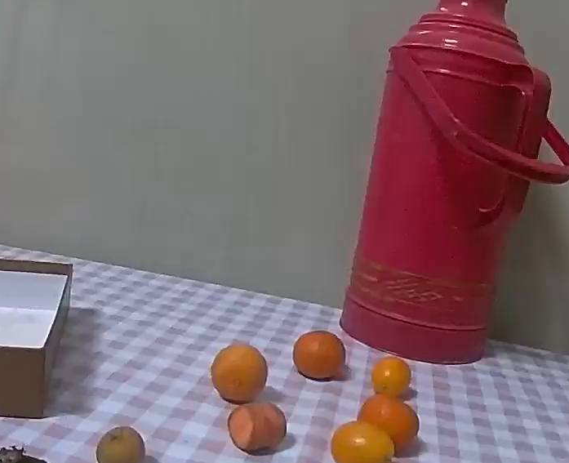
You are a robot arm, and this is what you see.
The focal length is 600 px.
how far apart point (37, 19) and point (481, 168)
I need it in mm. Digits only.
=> 609
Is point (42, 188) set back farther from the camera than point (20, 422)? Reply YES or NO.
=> YES
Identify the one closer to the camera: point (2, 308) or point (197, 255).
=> point (2, 308)
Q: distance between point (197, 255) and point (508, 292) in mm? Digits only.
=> 381
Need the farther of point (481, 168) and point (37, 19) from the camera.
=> point (37, 19)
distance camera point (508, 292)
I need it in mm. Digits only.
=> 683
